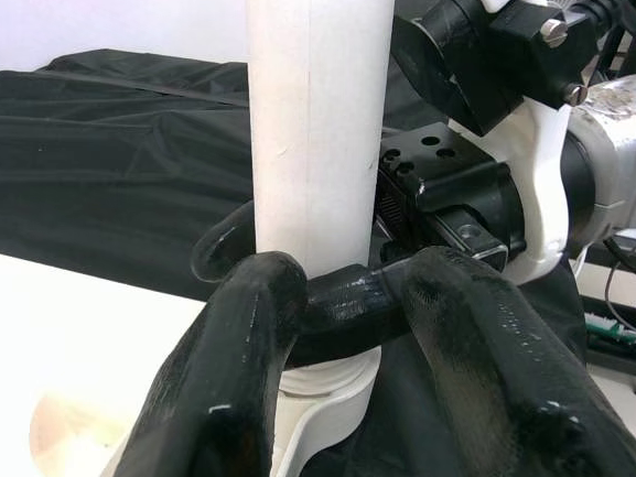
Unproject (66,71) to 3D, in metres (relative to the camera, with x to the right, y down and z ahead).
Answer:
(-0.305, -0.204, 0.542)

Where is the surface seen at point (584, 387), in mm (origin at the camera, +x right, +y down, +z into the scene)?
(34, 19, 57)

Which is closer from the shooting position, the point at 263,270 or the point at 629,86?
the point at 263,270

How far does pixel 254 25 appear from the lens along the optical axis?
99 mm

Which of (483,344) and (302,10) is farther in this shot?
(302,10)

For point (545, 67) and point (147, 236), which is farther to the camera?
point (147, 236)

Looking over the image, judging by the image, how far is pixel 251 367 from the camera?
0.061 meters

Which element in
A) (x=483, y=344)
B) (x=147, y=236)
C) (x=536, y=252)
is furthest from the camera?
(x=147, y=236)

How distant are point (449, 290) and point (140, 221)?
10.81 inches

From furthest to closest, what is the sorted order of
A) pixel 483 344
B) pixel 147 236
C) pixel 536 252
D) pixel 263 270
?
pixel 147 236
pixel 536 252
pixel 263 270
pixel 483 344

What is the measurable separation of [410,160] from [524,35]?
50 mm

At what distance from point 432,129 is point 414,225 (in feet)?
0.130

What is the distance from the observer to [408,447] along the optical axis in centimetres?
17.9

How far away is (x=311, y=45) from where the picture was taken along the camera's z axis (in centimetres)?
9.6

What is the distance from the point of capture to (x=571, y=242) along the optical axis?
0.160m

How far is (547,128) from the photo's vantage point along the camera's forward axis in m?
0.121

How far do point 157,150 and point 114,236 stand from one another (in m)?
0.122

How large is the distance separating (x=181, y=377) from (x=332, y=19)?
7.6cm

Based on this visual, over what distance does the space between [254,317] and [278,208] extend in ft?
0.174

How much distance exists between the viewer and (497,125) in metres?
0.133

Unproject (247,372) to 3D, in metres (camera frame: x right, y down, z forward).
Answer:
(-0.009, 0.018, 0.060)

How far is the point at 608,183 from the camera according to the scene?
0.149 metres

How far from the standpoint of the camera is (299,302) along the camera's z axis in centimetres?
10.0
